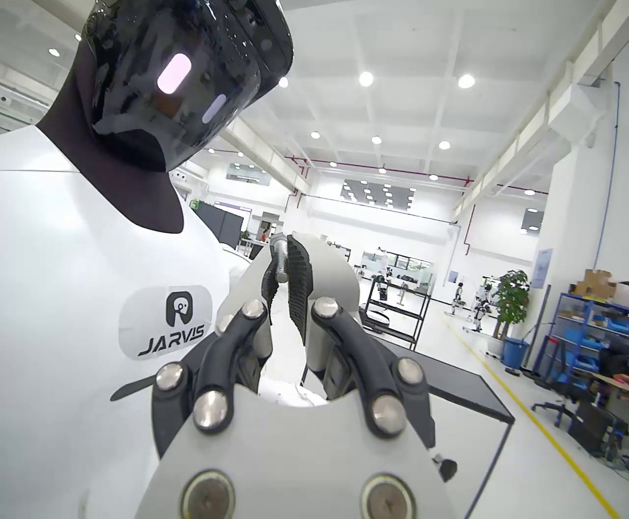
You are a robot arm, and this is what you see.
The estimated depth of the surface at (324,362) from the camera is 0.1 m.
A straight line from the surface at (423,43) to the surface at (324,362) would be 4.5 m long.
The depth of the surface at (315,353) is 0.1 m.
The surface at (242,145) has a depth from the camera of 5.9 m.
